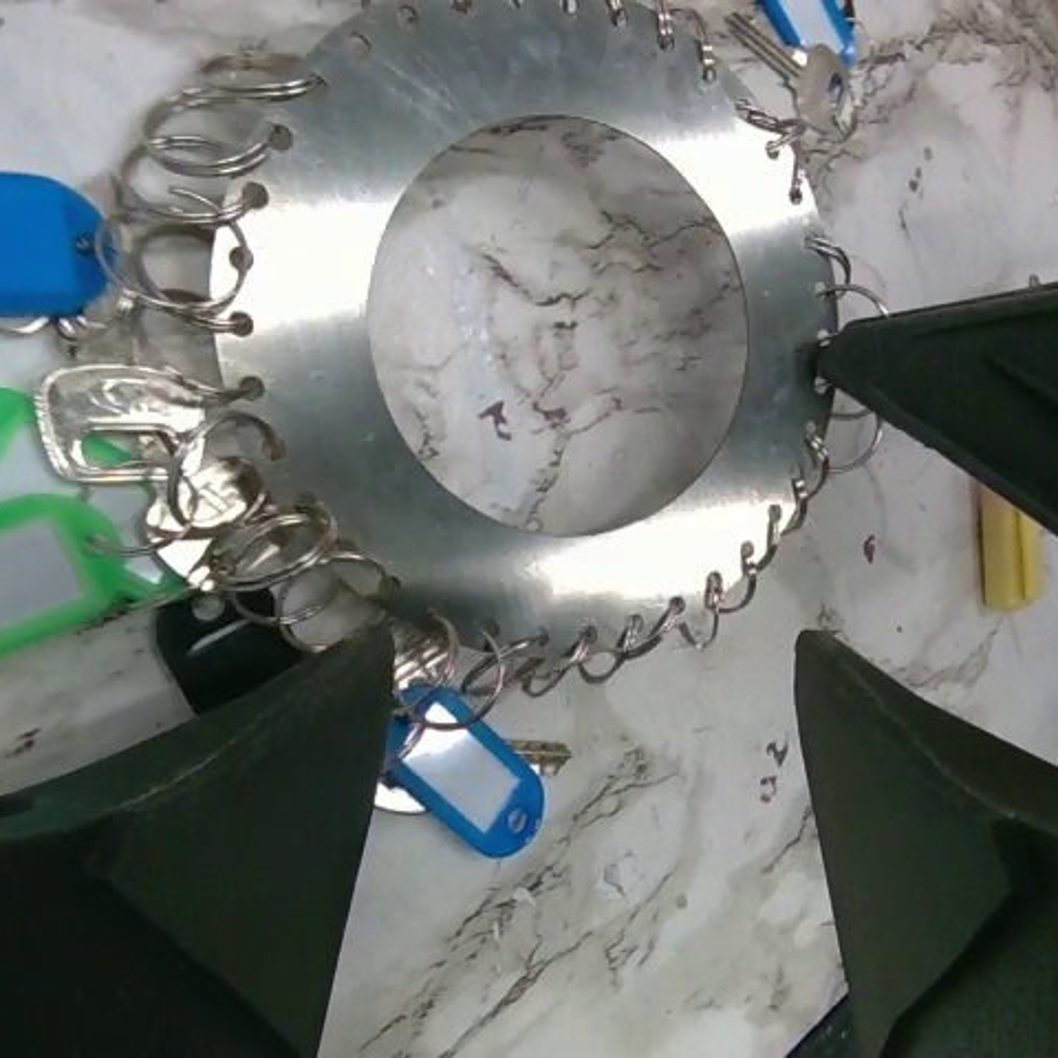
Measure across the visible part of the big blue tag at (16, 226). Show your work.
Real size ≈ 2.2 cm
Edges: (5, 318), (23, 174)
Apparent size = √((23 - 5)² + (318 - 174)²) = 145 px
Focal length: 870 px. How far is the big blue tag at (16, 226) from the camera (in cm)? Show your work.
Depth = focal length · real size / apparent size = 870 · 2.2 / 145 = 13.2 cm
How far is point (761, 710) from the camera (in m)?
0.259
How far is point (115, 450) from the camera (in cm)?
14.8
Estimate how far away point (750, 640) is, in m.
0.257
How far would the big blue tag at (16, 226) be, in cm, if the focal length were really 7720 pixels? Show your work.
Depth = focal length · real size / apparent size = 7720 · 2.2 / 145 = 117.1 cm
